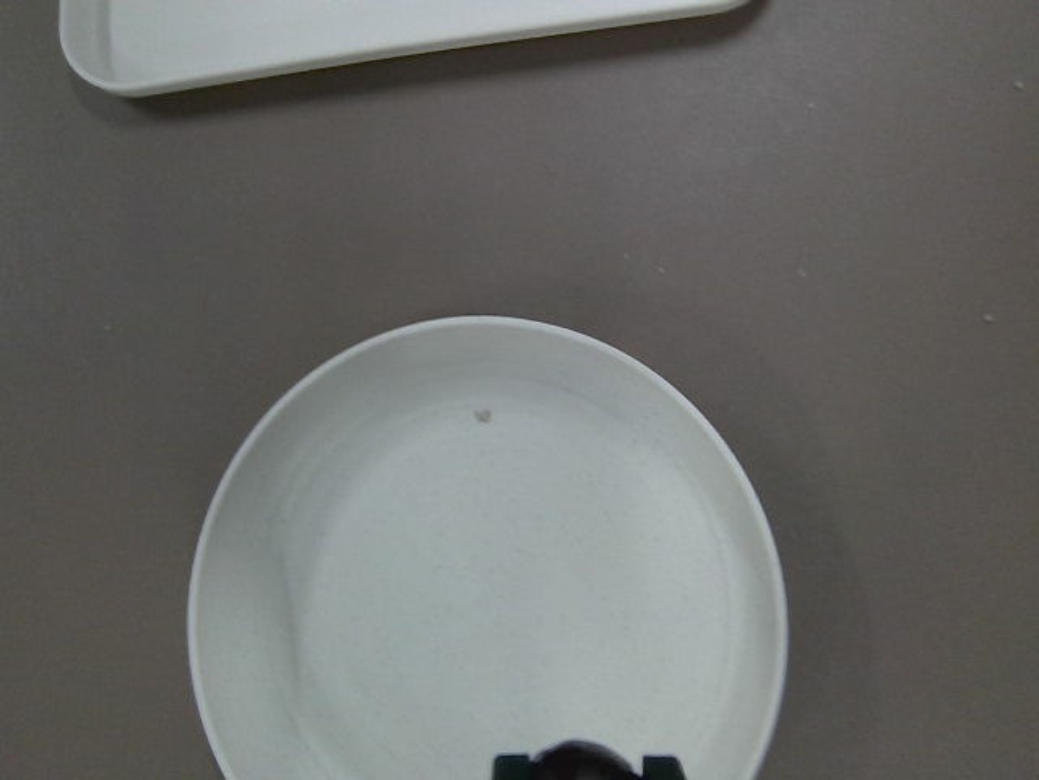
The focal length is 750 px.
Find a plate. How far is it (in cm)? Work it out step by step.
Location: (481, 545)
Opposite edges: (198, 548), (773, 548)
Apparent span = 773 - 198 = 575 px
True span ≈ 19.9 cm
Depth = focal length × true span / apparent span = 750 × 19.9 / 575 = 26.0 cm
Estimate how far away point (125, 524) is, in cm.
29.4
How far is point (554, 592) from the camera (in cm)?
27.1
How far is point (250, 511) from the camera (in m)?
0.27
